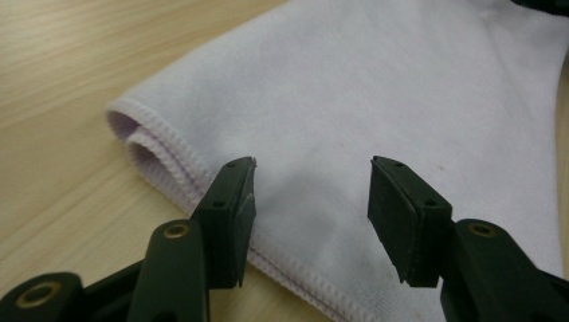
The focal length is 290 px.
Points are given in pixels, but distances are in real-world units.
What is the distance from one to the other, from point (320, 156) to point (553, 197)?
17.0 centimetres

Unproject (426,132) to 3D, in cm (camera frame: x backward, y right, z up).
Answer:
(-18.7, 9.1, 1.9)

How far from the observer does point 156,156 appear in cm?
10.4

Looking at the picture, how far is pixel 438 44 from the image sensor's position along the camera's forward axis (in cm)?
24.3

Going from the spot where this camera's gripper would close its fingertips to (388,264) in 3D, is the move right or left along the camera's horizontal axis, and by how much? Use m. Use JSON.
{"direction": "right", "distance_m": 0.032}

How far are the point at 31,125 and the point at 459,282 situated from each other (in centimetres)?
16.0

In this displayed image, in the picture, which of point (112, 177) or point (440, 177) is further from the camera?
point (440, 177)

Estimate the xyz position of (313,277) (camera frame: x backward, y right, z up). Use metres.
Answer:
(-0.097, 0.010, -0.039)

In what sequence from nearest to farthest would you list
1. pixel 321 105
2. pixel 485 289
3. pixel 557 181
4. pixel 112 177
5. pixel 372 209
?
pixel 485 289 < pixel 372 209 < pixel 112 177 < pixel 321 105 < pixel 557 181

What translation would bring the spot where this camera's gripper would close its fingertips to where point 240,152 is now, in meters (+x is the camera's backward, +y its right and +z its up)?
(-0.011, -0.028, 0.011)

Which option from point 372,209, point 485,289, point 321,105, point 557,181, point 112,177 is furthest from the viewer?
point 557,181

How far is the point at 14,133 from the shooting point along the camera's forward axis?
4.60 inches

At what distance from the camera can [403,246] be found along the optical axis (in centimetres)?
7.6

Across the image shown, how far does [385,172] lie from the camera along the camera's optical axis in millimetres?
89

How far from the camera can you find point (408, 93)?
0.201 m

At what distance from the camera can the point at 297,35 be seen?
0.185 metres

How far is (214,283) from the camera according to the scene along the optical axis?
7.2 centimetres

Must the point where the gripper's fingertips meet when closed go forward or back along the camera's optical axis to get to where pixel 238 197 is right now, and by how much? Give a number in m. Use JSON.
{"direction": "back", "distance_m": 0.036}

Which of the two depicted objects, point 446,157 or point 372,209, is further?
point 446,157

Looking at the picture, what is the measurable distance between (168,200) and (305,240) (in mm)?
52

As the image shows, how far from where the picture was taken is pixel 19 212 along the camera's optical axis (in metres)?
0.104

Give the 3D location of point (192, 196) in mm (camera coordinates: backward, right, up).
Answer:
(-100, -32, -12)

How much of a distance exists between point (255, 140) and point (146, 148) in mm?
48

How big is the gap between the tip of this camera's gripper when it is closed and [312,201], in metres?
0.016

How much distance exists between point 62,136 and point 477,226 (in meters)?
0.151

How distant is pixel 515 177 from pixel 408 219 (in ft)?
0.559
